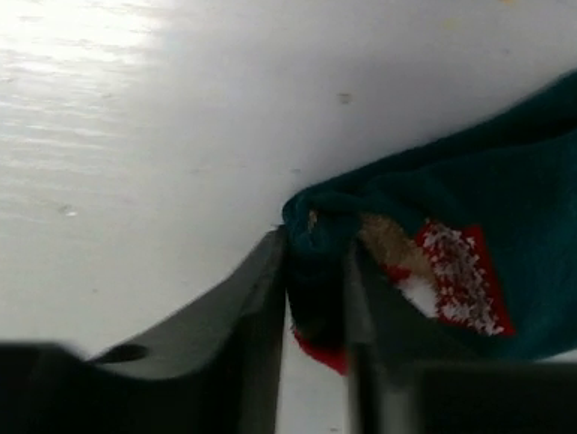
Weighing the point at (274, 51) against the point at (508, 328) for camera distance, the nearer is the point at (274, 51).
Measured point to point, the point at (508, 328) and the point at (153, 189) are 10.3 cm apart.
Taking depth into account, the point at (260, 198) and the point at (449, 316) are 6.0 cm apart.
